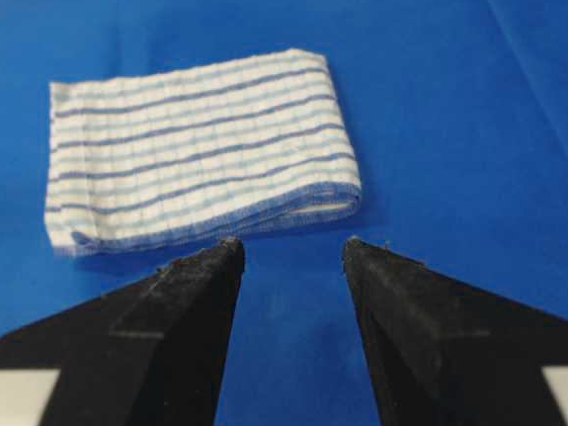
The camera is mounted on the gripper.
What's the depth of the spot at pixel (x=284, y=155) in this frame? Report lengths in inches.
about 15 in

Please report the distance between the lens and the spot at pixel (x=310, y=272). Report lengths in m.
about 0.35 m

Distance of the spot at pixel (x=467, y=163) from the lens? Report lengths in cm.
about 39 cm

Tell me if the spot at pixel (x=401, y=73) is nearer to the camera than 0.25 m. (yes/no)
no

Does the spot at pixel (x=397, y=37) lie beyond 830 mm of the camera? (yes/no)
no

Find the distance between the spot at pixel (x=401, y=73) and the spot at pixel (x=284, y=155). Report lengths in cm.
about 11 cm

